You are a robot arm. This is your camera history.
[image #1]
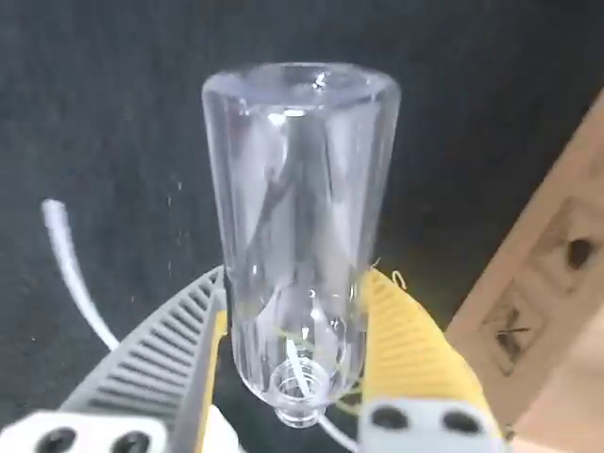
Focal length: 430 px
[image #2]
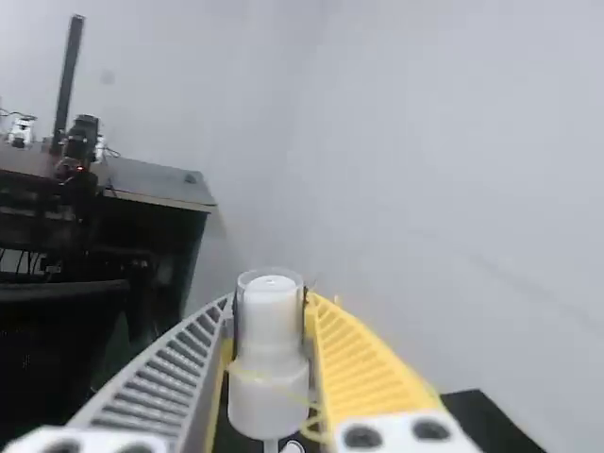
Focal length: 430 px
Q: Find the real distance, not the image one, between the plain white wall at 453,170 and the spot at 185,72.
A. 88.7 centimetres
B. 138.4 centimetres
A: B
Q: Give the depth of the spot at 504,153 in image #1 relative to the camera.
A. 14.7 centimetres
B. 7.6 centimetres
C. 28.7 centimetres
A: A
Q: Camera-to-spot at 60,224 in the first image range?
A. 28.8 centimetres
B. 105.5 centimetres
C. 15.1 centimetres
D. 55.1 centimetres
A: C
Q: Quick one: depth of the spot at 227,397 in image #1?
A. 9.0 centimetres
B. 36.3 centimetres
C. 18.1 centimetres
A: C
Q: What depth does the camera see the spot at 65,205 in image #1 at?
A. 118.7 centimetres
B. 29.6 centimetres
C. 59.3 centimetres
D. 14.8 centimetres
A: D
